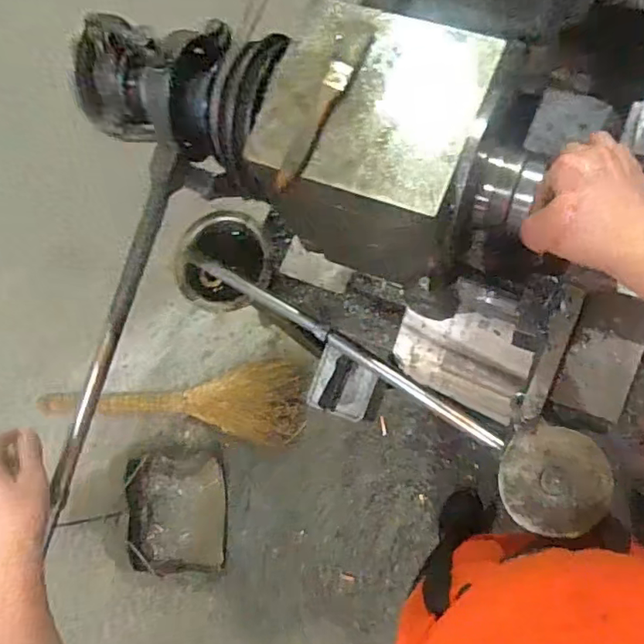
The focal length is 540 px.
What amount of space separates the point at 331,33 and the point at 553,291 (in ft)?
0.992

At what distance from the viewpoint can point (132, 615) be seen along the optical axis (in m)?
1.426

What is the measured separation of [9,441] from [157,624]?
1.122 metres

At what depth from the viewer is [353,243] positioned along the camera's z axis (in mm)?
672

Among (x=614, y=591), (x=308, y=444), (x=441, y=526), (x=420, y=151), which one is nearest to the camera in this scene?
(x=614, y=591)

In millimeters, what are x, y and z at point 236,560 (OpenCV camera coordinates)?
(-228, 642, 1403)

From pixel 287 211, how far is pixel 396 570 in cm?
102.4

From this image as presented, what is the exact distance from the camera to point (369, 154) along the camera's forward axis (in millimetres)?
457

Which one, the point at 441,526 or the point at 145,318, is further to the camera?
the point at 145,318

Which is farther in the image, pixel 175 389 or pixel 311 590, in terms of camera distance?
pixel 175 389

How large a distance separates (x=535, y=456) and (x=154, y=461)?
126.2cm

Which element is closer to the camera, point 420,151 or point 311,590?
point 420,151

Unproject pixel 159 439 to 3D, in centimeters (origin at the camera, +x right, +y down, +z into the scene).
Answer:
(-44.6, 33.9, 153.7)

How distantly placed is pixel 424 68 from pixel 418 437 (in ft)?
3.455

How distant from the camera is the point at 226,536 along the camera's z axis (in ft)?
4.684

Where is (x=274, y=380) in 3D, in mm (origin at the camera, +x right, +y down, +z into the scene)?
(-119, 165, 1445)

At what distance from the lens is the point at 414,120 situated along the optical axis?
45.4cm

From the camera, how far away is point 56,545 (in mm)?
1434

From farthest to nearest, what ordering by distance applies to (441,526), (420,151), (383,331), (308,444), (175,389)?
(175,389)
(308,444)
(441,526)
(383,331)
(420,151)

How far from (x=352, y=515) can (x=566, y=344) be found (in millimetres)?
1010

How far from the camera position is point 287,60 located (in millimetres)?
498

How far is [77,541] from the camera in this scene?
1.460 m

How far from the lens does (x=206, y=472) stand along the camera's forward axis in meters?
1.491
